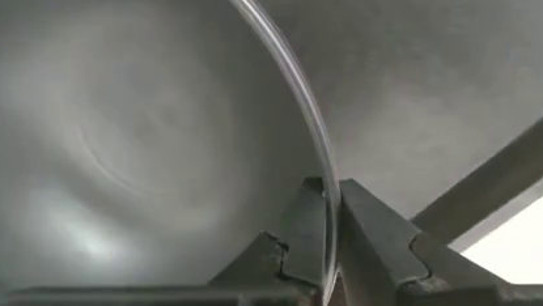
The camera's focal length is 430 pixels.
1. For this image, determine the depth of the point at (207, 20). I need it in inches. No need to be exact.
Approximately 5 in
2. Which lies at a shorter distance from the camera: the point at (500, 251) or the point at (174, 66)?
The point at (174, 66)
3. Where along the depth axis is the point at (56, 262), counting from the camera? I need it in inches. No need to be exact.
Approximately 6 in
